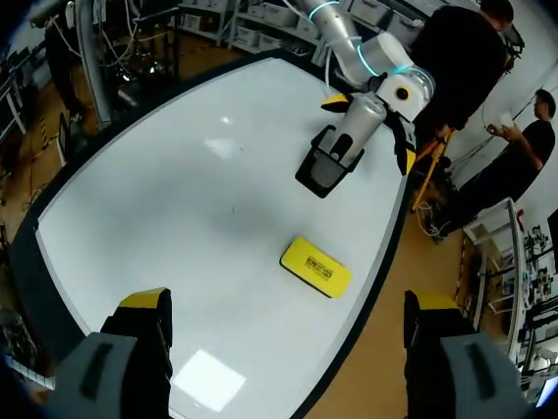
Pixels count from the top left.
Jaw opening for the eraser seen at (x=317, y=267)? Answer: Maybe 5.3 cm.
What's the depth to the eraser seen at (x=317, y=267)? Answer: Roughly 29.5 cm.
